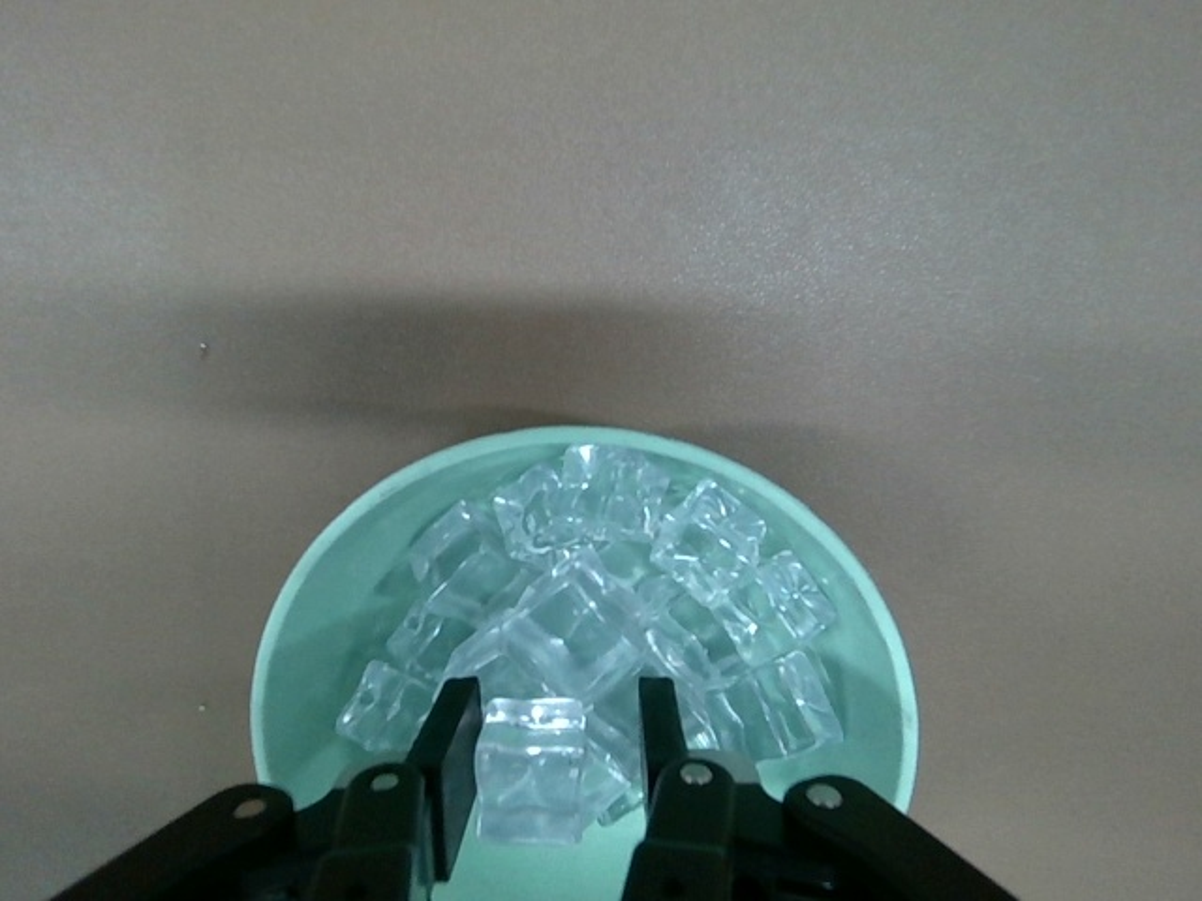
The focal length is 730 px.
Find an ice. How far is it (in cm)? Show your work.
Pixel: (532, 740)
Opposite edges: (530, 701), (530, 843)
Size in the image = 843 - 701 = 142 px
Real size ≈ 2.8 cm
Distance = focal length · real size / size in the image = 730 · 2.8 / 142 = 14.4 cm
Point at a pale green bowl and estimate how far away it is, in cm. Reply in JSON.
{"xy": [331, 620], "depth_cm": 15.9}
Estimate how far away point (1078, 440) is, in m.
0.18
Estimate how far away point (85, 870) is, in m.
0.22
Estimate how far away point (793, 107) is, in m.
0.17
